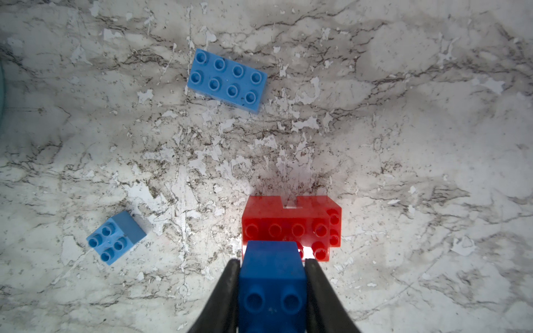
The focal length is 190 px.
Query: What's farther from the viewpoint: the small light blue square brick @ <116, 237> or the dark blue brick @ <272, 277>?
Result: small light blue square brick
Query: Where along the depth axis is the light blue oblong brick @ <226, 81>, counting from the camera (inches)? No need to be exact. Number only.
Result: 6
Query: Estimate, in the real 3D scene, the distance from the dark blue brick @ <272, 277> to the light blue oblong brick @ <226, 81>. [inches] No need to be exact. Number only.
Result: 6
